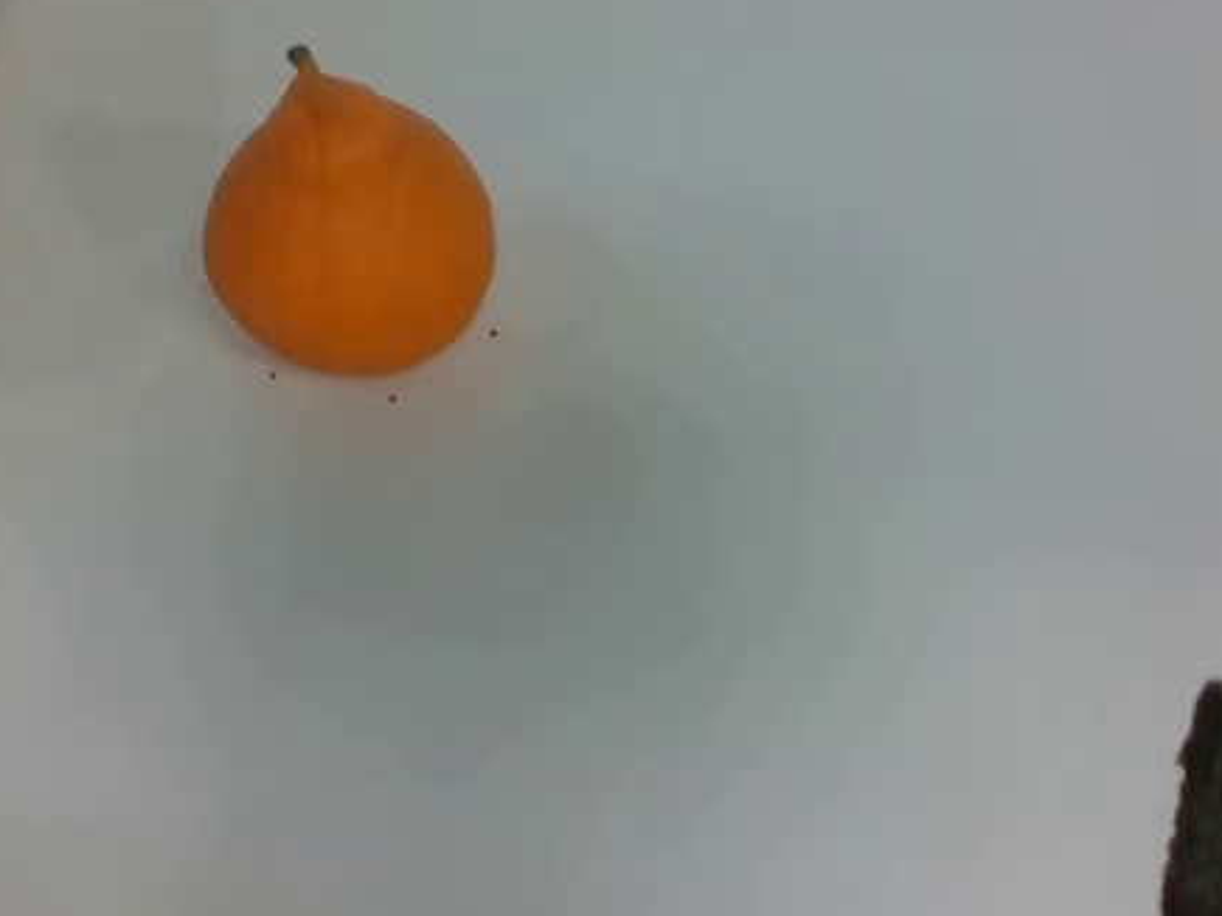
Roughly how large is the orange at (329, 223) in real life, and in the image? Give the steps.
Actual size ≈ 8.1 cm
Edge pixels: (228, 164), (478, 310)
Apparent size = √((478 - 228)² + (310 - 164)²) = 290 px
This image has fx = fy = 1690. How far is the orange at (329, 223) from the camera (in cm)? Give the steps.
Depth = focal length × actual size / apparent size = 1690 × 8.1 / 290 = 47.2 cm
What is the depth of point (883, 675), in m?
0.423
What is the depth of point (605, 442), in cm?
47.6
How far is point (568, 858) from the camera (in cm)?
39.4
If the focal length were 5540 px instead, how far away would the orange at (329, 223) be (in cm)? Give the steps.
Depth = focal length × actual size / apparent size = 5540 × 8.1 / 290 = 154.7 cm
